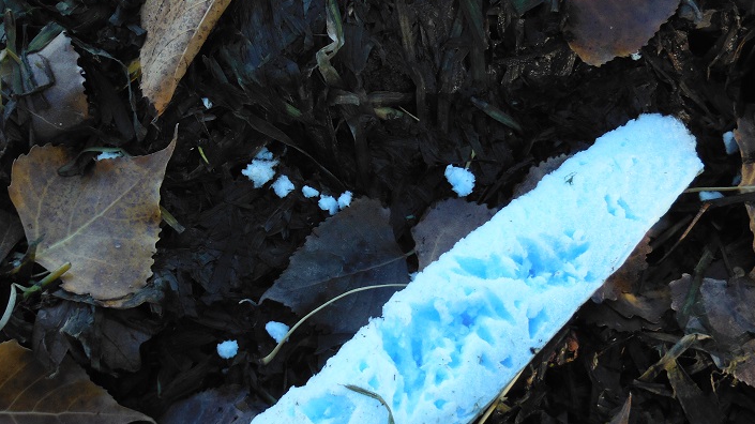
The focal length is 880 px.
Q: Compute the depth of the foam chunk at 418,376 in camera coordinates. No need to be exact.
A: 23 cm
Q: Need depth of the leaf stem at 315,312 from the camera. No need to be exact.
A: 26 cm
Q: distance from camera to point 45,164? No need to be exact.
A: 25 cm
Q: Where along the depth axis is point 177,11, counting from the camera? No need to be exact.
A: 25 cm
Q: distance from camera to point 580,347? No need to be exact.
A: 26 cm
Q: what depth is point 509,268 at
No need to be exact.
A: 24 cm
